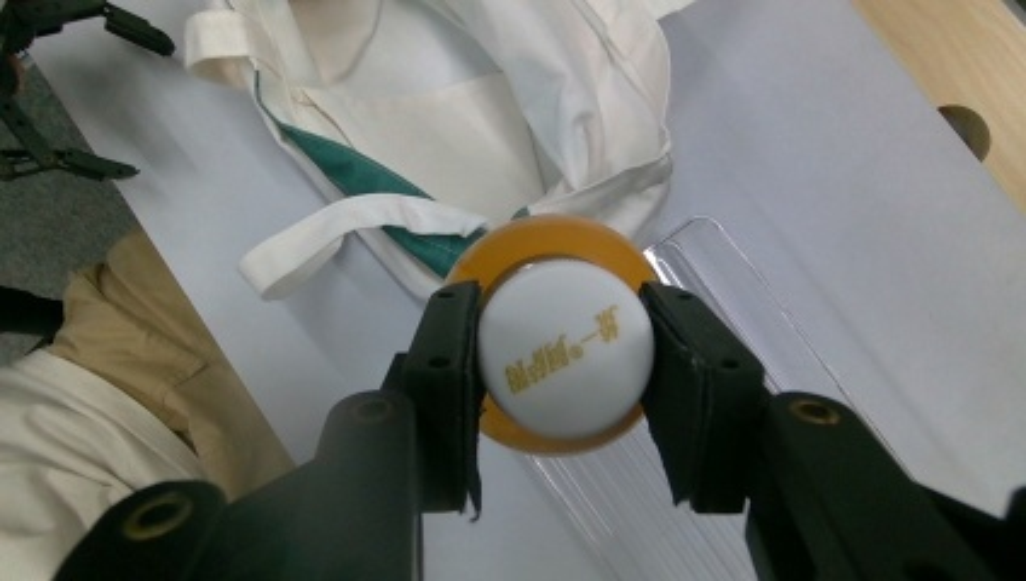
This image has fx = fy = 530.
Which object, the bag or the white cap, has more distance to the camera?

the bag

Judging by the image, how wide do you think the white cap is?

roughly 1 inch

